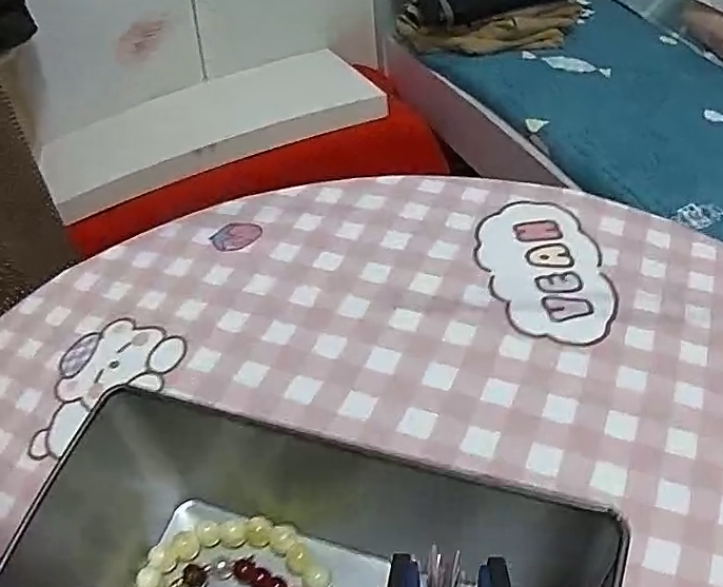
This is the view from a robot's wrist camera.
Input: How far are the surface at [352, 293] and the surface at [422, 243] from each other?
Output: around 1.8in
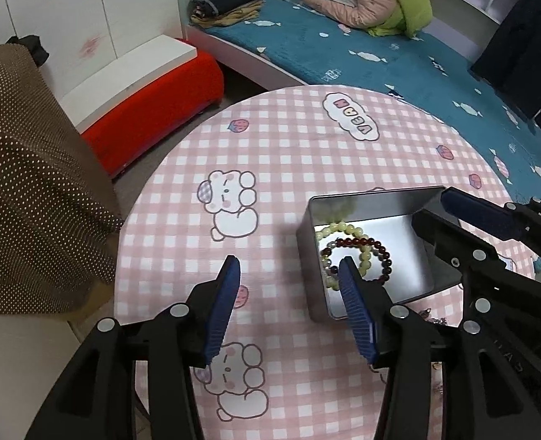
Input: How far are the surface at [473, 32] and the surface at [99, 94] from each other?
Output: around 79.6in
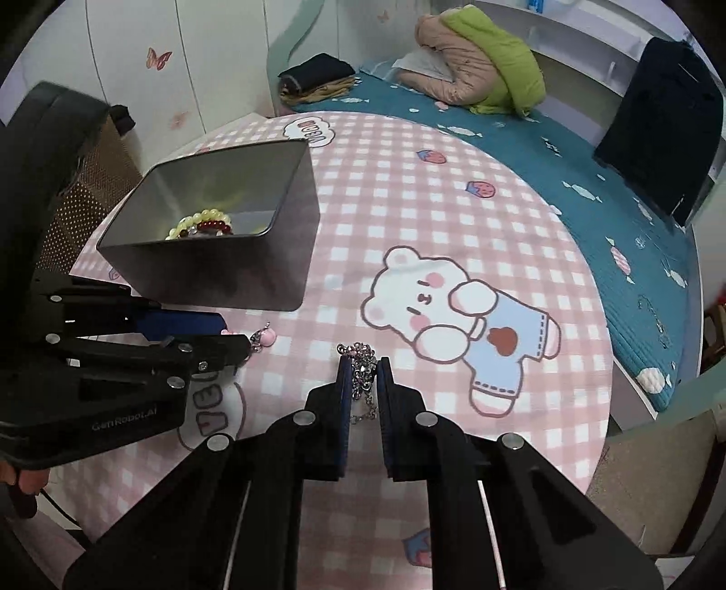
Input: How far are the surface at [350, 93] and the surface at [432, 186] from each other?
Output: around 47.1in
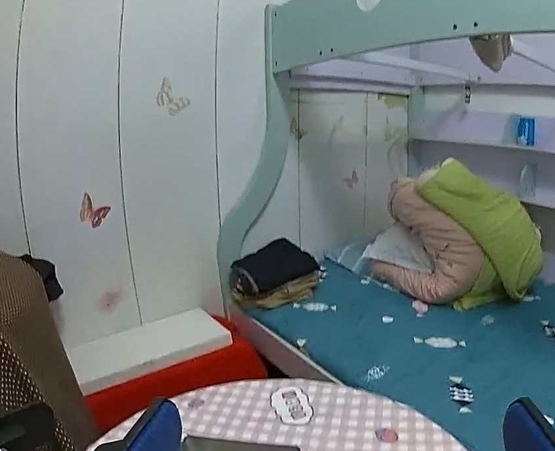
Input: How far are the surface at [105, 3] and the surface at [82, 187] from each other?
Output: around 27.6in
